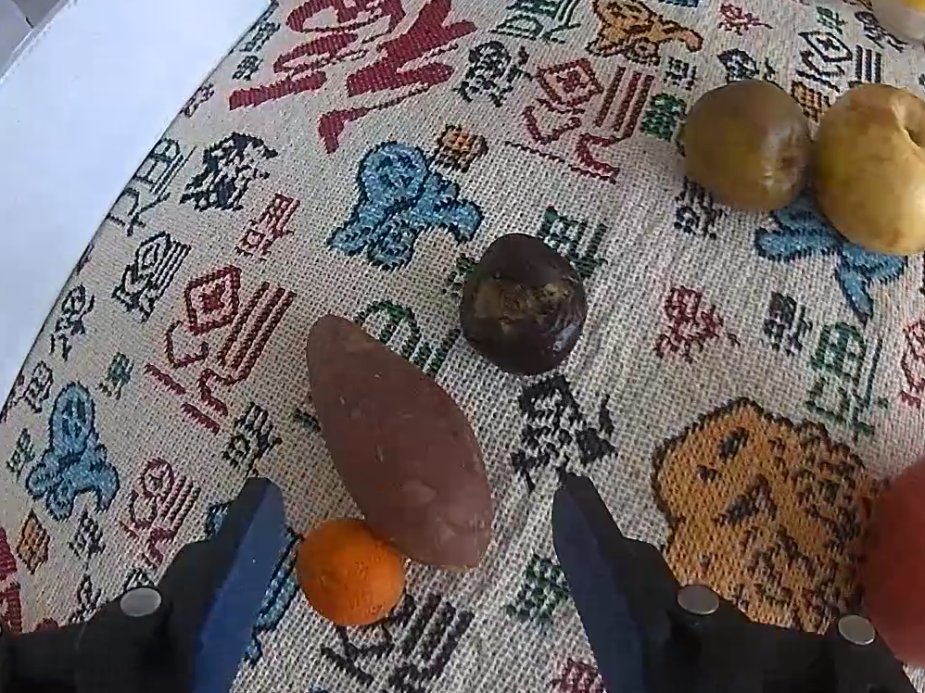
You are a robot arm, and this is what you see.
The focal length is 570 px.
If the brown sweet potato stays put, which way does the green-brown fruit located at [746, 146] go to reach it, right or left?
Answer:
left
Relative to the photo, should the dark round fruit located at [522, 304] be pushed down or up so it arrives at the brown sweet potato?
Answer:
down
In the photo, is the dark round fruit located at [522, 304] further right or further left than the yellow pear?
Answer:
left
